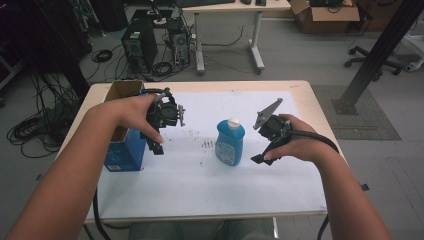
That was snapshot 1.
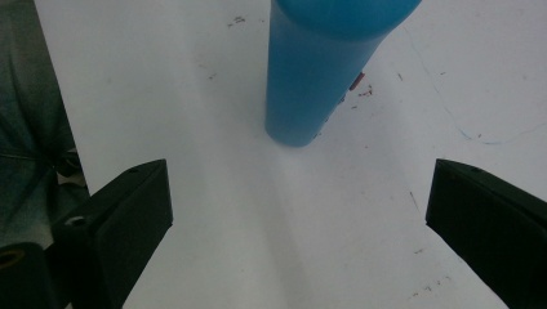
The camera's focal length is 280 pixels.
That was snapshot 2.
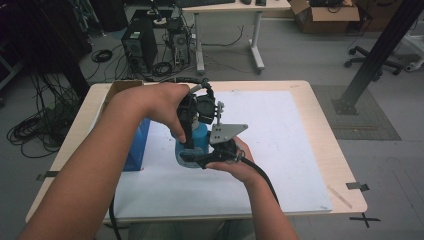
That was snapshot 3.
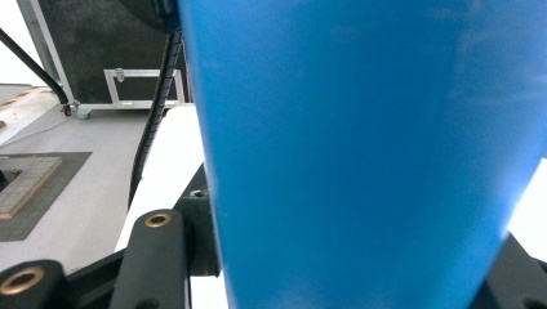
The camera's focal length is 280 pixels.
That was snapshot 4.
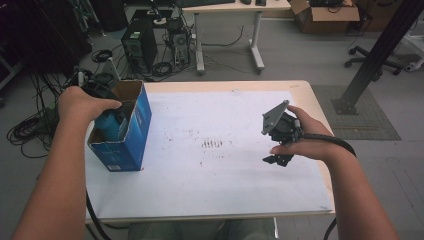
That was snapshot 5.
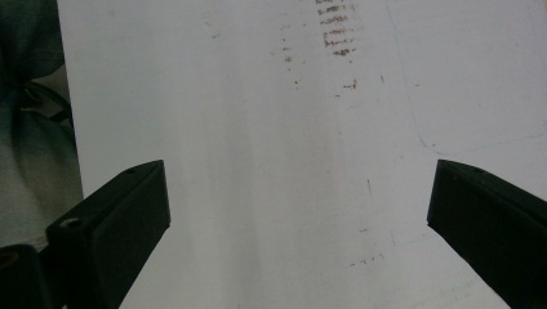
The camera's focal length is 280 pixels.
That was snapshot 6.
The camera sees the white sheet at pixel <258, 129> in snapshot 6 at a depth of 24.7 cm.
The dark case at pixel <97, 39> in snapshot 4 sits 165.1 cm from the camera.
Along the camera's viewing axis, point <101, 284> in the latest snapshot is 6.0 cm out.
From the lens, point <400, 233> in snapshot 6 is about 26.0 cm away.
